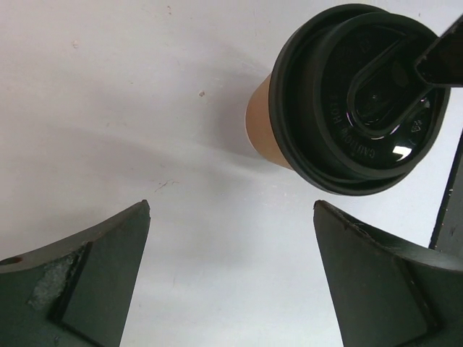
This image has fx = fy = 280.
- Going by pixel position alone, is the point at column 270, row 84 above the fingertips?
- Yes.
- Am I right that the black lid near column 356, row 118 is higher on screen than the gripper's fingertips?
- Yes.
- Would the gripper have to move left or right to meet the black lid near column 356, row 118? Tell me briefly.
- My answer: right.
